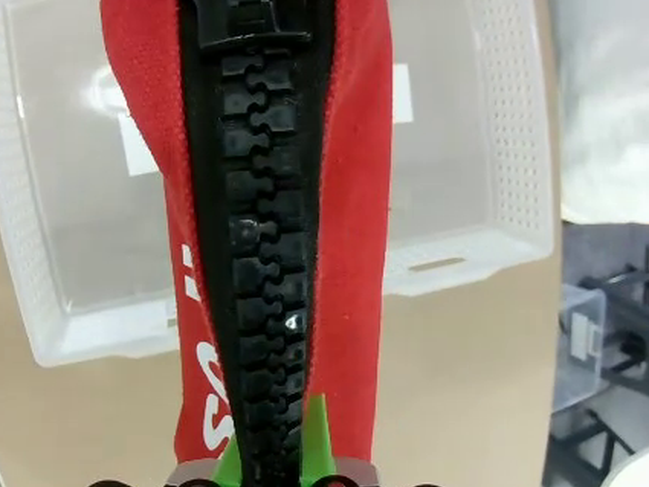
**Tell me the distance from the viewpoint to the point at (35,8).**
36.3 centimetres

**Need depth of the point at (497,446) from the camera.**
58.8 centimetres

**Say whether the point at (34,31) is located less than 90 centimetres from the camera that shot this. Yes or no?**
yes

**how far away is the point at (584,238) from the camera in this shot**
169.2 centimetres

**At what distance from the camera does the point at (594,412) appear?**
177.0 centimetres

**What depth does the camera see the point at (219,136) at?**
9.1 centimetres

**How far is the point at (235,191) from the point at (594,412)?**
204.5 centimetres

